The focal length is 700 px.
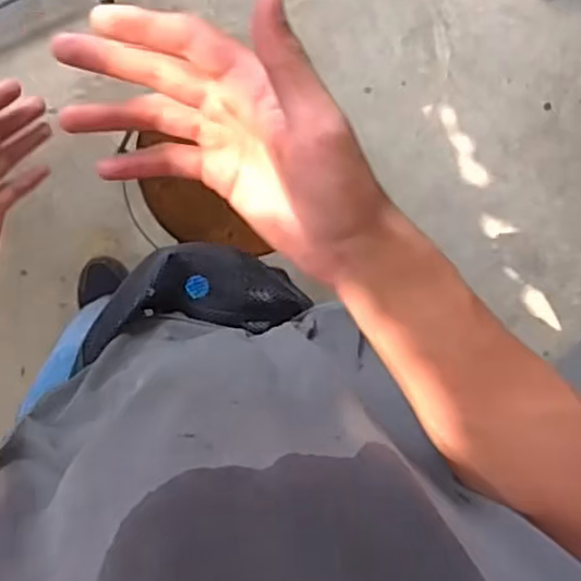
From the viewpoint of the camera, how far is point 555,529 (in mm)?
376

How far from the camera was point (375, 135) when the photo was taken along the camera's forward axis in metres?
1.462

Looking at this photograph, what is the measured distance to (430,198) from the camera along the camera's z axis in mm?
1496

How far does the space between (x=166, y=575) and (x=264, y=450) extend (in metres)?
0.100

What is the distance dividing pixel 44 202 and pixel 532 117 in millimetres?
1023

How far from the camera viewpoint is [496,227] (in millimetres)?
1518

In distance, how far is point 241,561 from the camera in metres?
0.305

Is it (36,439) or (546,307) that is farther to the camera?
(546,307)

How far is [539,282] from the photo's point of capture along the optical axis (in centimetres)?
155.0

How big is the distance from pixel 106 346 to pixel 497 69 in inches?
48.17

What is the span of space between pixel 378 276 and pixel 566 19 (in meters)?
1.382

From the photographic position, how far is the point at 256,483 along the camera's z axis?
1.163 ft

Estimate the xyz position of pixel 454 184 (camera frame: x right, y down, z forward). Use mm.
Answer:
(342, -228, 1500)

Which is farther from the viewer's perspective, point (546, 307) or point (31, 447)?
point (546, 307)

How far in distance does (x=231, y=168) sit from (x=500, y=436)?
0.630 ft

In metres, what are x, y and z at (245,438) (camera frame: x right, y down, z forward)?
(-0.026, 0.080, 0.396)

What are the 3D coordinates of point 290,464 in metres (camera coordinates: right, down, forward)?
(-0.001, 0.088, 0.371)

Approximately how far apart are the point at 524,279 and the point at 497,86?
0.413m

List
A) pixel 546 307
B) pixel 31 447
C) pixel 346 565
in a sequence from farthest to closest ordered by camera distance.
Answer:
pixel 546 307, pixel 31 447, pixel 346 565

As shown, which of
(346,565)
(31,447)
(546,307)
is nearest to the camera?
(346,565)

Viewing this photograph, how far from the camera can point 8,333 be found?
4.431 ft

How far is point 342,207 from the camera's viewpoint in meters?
0.317
